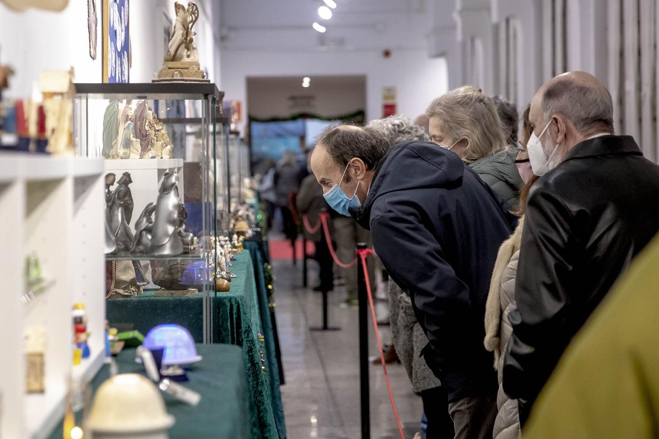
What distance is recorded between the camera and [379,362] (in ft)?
26.1

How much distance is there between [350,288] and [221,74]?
33.7 feet

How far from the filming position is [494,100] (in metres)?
5.10

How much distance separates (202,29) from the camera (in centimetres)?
1363

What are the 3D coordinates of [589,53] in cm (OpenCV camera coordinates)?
(248, -159, 940)

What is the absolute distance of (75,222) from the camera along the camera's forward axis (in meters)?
2.38

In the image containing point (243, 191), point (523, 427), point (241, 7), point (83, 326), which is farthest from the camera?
point (241, 7)

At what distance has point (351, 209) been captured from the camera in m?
3.89

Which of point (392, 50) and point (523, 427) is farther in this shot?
point (392, 50)

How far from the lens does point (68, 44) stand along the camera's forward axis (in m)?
3.91

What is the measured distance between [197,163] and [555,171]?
1316 mm

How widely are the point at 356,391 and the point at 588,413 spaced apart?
5733mm

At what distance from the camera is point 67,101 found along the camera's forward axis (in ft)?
7.72

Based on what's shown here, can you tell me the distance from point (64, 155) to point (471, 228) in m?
1.68

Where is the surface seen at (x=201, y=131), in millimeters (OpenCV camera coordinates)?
(-446, -309, 3392)

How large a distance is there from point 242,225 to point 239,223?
0.28ft

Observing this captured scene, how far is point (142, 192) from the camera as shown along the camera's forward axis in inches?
131

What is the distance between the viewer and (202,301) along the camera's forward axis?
345 cm

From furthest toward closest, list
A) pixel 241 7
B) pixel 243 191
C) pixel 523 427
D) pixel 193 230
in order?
pixel 241 7 > pixel 243 191 > pixel 193 230 > pixel 523 427

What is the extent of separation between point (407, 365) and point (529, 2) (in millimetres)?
8362

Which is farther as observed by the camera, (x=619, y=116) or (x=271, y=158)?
(x=271, y=158)

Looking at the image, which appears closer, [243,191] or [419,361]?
[419,361]

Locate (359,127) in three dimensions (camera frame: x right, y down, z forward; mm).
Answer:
(118, -366, 3858)
